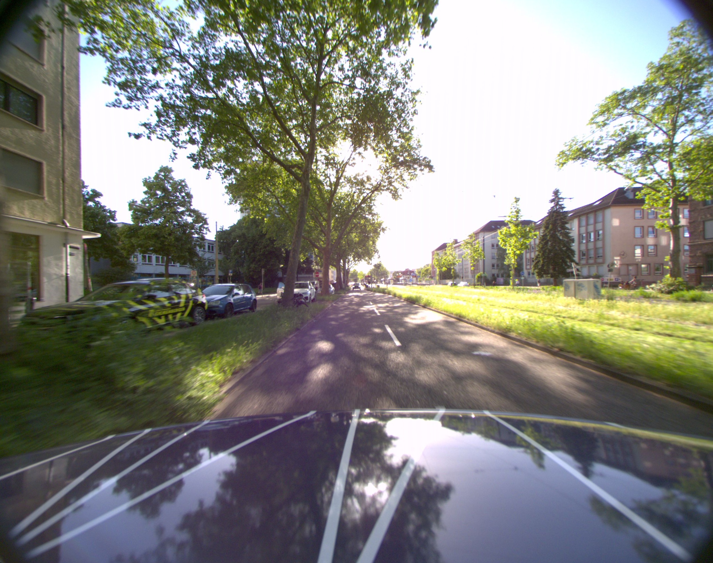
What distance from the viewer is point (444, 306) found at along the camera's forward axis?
1275 centimetres

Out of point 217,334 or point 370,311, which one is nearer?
point 217,334

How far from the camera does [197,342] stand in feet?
19.0

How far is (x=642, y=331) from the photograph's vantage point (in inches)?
268

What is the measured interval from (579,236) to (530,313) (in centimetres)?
5417

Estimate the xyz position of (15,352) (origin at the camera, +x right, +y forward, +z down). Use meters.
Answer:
(-3.03, 2.22, 0.60)

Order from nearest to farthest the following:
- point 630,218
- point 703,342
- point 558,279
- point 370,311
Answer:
point 703,342 < point 370,311 < point 630,218 < point 558,279

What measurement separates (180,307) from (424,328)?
778 centimetres

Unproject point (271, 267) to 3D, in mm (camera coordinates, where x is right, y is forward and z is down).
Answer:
(-14159, 40937, -2838)

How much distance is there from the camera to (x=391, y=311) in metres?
13.9

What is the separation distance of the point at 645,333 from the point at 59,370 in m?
11.3

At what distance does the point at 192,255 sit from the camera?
28.4 m

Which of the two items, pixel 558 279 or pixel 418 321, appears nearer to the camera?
pixel 418 321

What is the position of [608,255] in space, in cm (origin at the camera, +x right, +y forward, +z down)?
(4425, 4418, -511)

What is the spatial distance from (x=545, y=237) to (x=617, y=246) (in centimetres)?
1072

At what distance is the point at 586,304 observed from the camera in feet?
41.4

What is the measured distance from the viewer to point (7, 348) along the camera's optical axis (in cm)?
220

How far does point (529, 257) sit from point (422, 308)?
213 feet

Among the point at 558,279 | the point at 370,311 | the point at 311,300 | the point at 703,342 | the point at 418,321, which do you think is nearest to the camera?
the point at 703,342

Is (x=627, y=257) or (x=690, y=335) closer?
(x=690, y=335)

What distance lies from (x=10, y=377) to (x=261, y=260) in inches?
1598

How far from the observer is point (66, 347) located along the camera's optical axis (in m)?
2.55

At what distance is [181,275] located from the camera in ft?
183
